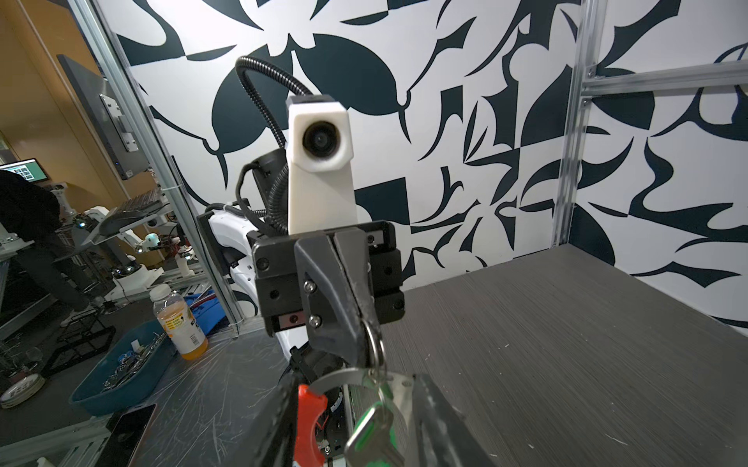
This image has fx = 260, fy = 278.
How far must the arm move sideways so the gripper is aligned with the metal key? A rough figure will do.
Right: 5 mm.
